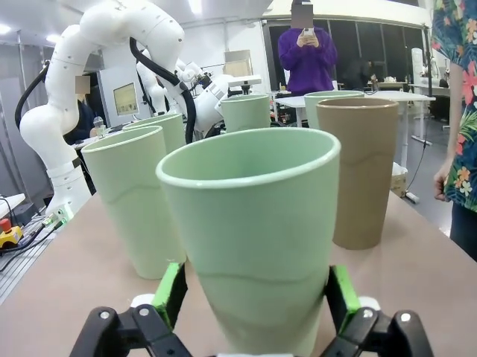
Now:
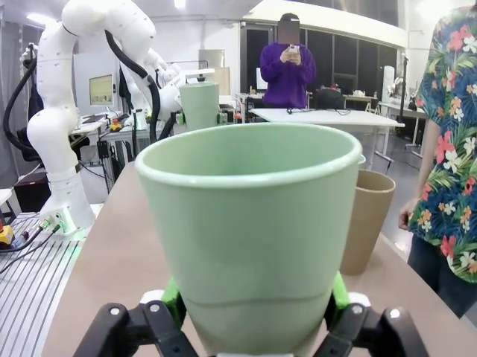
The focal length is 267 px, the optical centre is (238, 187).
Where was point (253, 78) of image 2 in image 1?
[281, 75]
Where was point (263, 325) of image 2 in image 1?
moved
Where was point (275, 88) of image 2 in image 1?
[297, 75]
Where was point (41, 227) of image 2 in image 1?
[43, 224]
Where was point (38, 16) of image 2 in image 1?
[57, 37]
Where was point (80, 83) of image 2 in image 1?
[107, 96]
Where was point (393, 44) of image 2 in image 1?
[416, 25]
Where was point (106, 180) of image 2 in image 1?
hidden
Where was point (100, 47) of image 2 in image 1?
[126, 61]
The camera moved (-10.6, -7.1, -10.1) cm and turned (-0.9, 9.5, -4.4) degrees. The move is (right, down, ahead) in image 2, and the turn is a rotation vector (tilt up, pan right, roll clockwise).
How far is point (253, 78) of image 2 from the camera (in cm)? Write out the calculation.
Same point in image 1: (281, 75)
Lens distortion: too large to triangulate
Depth ≈ 587.8 cm
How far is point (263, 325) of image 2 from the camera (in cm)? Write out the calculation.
Same point in image 1: it moved, so can't triangulate
Depth ≈ 8.2 cm
